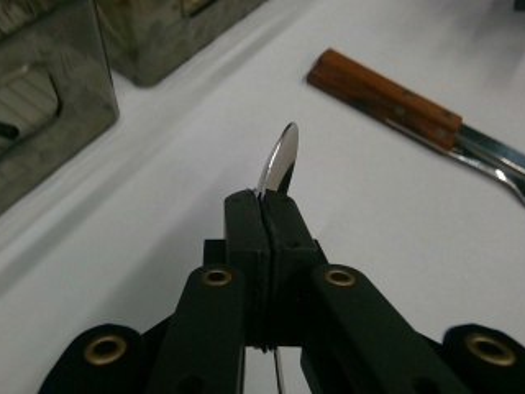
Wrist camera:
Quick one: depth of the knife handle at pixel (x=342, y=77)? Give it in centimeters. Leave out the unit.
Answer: 22.9
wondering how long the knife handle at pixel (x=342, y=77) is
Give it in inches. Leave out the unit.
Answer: 3.8
